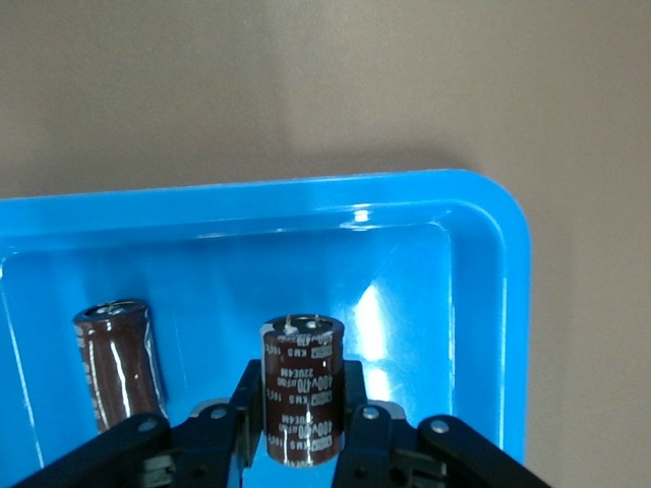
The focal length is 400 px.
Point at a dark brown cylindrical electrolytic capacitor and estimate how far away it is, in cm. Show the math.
Location: (303, 348)
Opposite edges: (302, 315), (302, 467)
Span in the image = 467 − 315 = 152 px
True span ≈ 4.9 cm
Depth = focal length × true span / span in the image = 400 × 4.9 / 152 = 12.9 cm
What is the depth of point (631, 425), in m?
0.23
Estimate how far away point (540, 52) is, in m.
0.18
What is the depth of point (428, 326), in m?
0.20
